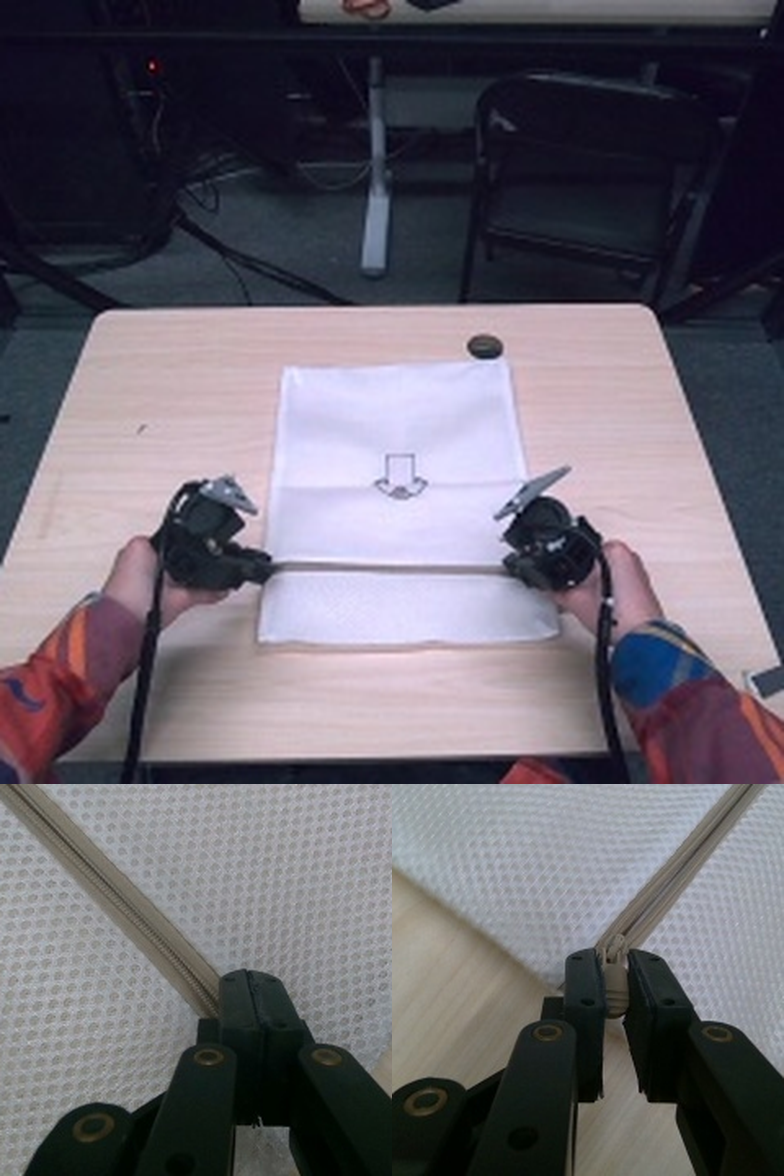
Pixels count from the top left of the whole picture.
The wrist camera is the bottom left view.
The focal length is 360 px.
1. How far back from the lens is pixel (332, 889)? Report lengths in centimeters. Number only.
11.9
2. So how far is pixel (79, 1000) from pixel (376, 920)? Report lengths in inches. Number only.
4.0
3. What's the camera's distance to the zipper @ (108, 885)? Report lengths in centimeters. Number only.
12.0
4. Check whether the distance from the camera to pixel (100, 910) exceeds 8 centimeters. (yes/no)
Yes
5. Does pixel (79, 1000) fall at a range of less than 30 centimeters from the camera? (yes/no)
Yes
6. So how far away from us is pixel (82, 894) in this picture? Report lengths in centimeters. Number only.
11.9
